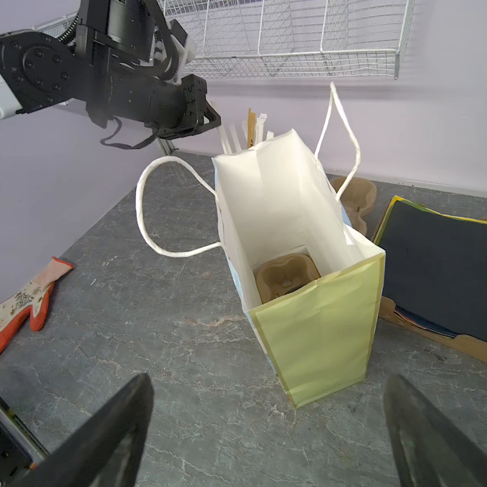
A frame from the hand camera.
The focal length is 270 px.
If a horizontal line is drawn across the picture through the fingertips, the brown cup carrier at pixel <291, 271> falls above it.
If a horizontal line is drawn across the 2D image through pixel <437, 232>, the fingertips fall below it.
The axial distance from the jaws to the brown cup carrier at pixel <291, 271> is 13.9 inches.
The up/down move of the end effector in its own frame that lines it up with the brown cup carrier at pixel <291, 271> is 7.5 inches down.
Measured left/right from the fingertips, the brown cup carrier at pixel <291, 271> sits 1.9 inches right.
